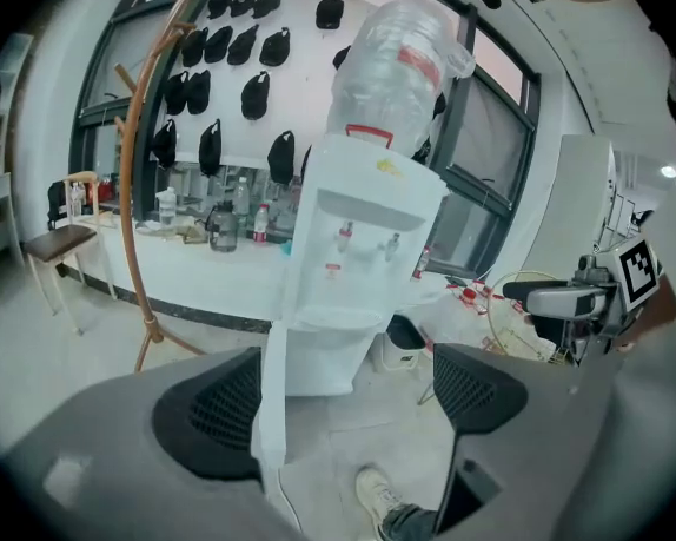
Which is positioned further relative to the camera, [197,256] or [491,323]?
[197,256]

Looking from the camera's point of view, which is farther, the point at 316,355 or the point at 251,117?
the point at 251,117

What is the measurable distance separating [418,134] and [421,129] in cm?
1.6

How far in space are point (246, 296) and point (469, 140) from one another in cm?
157.8

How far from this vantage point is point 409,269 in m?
0.419

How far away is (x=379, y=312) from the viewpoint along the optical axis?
0.487 meters

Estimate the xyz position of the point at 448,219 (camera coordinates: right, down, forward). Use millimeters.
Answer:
(839, -384, 1186)

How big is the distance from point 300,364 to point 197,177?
1080 millimetres

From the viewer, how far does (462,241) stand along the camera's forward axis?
4.328 ft

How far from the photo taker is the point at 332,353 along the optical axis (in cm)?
59.8

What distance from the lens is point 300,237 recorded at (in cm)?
33.5

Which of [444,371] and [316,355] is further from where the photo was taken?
[316,355]

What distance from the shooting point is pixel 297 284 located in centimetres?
38.2

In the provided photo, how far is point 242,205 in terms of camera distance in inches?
30.14

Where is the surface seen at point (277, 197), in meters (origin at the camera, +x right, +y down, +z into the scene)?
(-0.344, -0.409, 0.931)

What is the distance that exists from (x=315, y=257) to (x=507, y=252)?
1679mm

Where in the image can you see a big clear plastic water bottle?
(397, 70)

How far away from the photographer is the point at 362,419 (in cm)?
59.5
